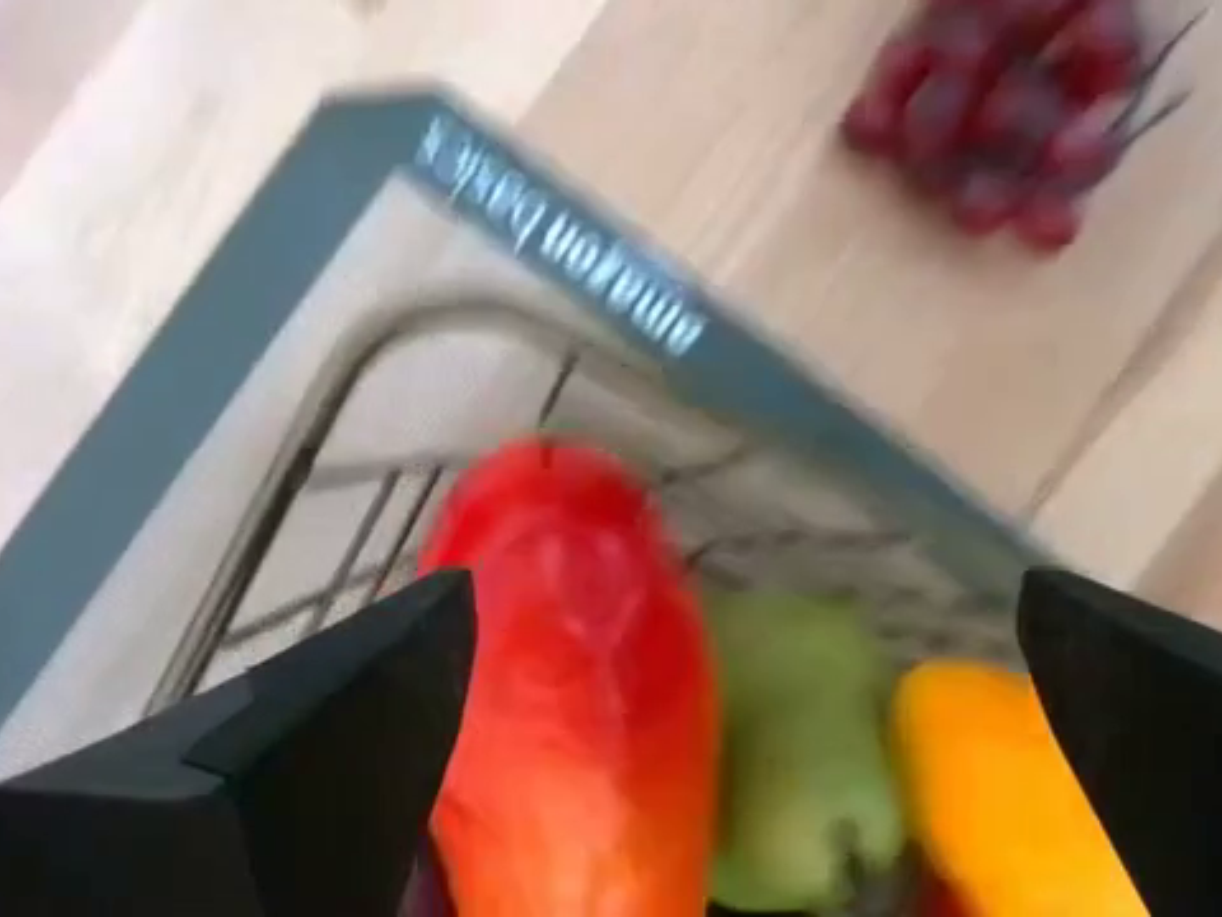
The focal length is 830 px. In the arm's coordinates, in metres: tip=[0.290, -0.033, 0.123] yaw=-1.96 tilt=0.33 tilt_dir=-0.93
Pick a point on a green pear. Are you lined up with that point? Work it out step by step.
Green pear: pixel (810, 826)
Going straight down, the gripper lands at: (675, 546)
Gap right in the image ≈ 0.023 m
Gap up in the image ≈ -0.054 m
Image right, in the arm's axes = (cos(yaw), sin(yaw)) = (cos(-1.96), sin(-1.96)) = (-0.379, -0.925)
Image up, in the arm's axes = (-sin(yaw), cos(yaw)) = (0.925, -0.379)
Move = gap right * image right + gap up * image up = 0.023 * (-0.379, -0.925) + (-0.054) * (0.925, -0.379) = (-0.059, -0.001) m
New position = tip + move = (0.290, -0.033) + (-0.059, -0.001) = (0.231, -0.034) m
Length of the move = sqrt((-0.059)^2 + (-0.001)^2) = 0.059 m
Lined up (within 0.02 m)? 0.059 >= 0.02, so no
